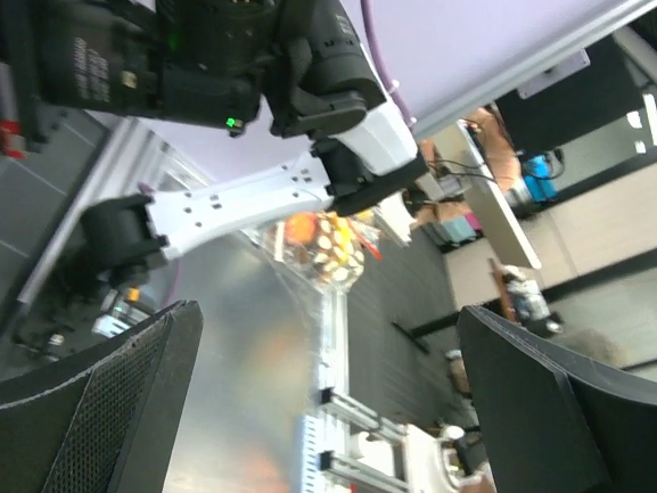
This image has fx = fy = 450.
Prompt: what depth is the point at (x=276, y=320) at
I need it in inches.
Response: 31.7

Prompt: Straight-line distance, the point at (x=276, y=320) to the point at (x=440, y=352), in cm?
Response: 307.5

